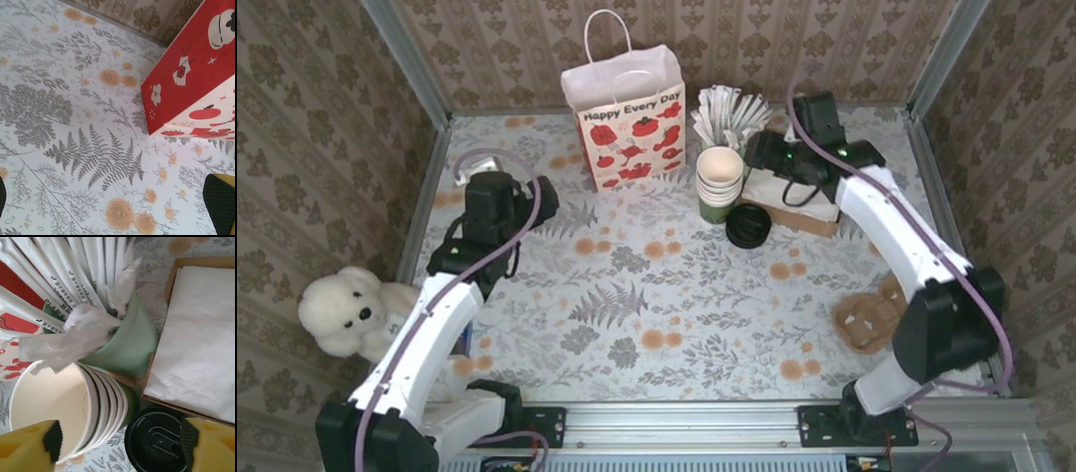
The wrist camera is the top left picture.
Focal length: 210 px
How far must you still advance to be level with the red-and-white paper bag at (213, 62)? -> 15.5 centimeters
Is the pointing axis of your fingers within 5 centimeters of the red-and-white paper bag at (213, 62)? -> no
